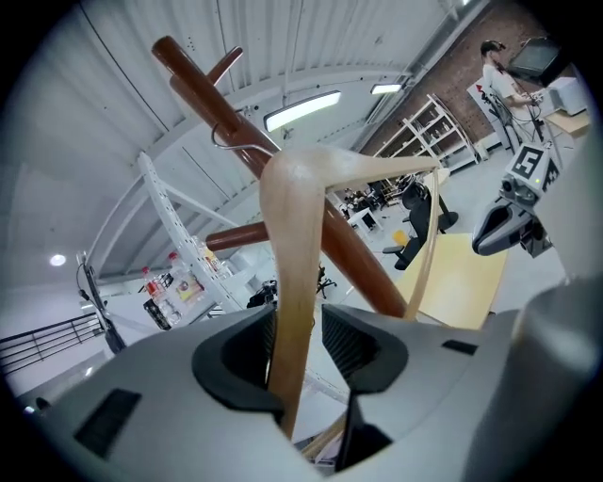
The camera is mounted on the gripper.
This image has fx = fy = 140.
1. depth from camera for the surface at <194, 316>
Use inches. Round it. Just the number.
13
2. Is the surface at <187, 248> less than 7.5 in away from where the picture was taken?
Nope
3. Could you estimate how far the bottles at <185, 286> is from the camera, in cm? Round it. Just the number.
35
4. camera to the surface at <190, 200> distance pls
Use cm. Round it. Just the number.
53
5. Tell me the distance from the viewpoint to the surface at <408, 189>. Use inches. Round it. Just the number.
37
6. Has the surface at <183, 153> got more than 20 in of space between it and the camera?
Yep
